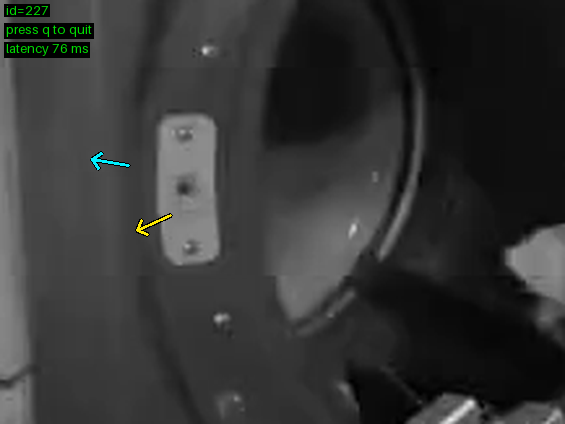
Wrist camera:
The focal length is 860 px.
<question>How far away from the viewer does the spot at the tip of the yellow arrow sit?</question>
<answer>0.499 m.</answer>
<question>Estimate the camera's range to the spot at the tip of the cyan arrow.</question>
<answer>0.485 m.</answer>
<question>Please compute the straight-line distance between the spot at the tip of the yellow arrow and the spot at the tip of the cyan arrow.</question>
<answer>Straight line: 0.049 m.</answer>
